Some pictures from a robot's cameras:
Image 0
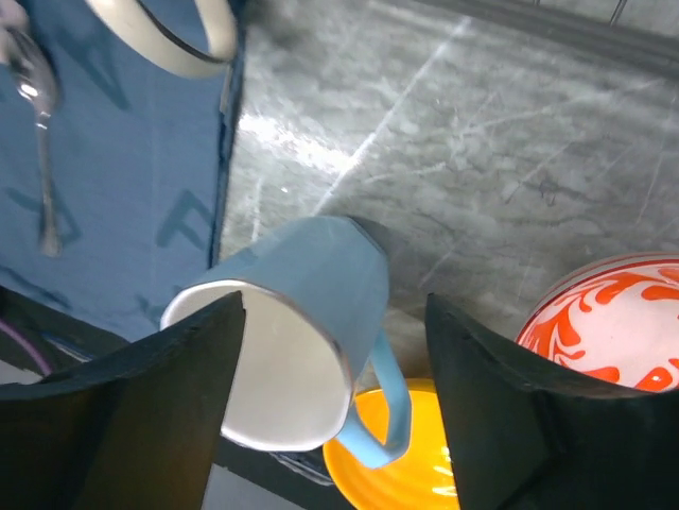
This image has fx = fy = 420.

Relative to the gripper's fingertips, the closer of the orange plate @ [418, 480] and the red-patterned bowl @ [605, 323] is the red-patterned bowl.
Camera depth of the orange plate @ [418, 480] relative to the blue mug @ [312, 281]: farther.
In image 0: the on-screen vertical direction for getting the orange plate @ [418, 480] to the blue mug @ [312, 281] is up
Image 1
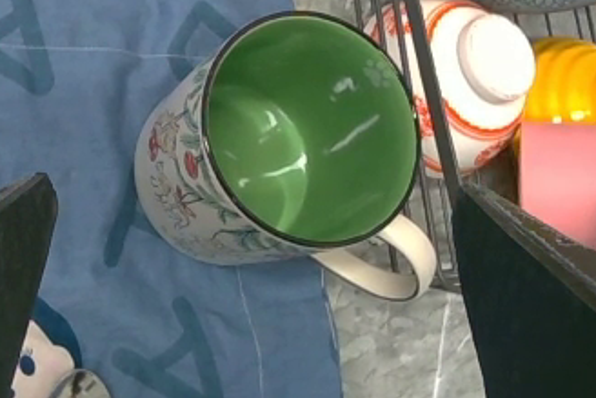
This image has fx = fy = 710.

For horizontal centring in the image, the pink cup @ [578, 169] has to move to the left.
